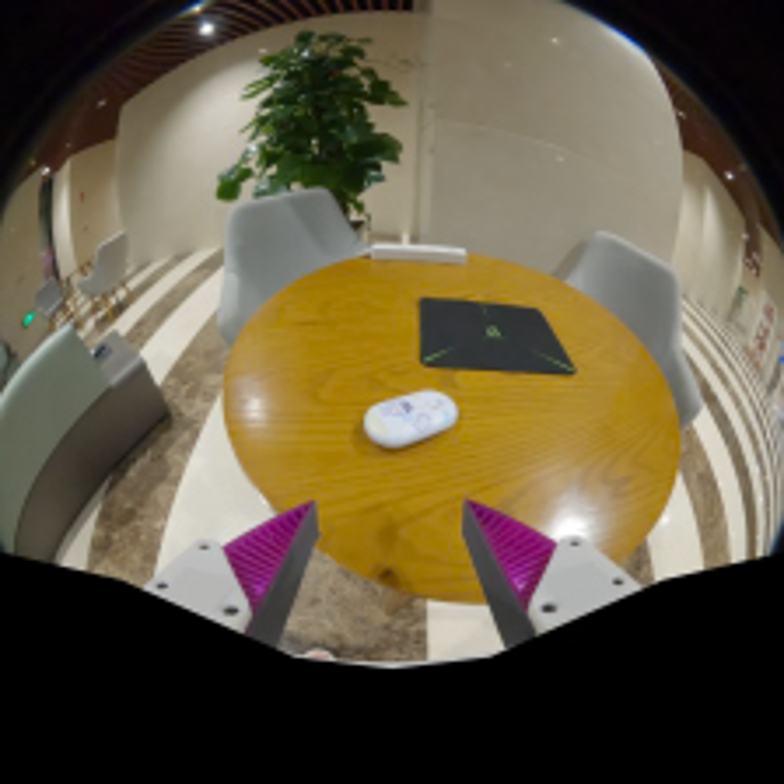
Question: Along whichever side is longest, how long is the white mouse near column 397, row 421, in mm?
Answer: about 103mm

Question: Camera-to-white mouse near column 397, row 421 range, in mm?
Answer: about 315mm

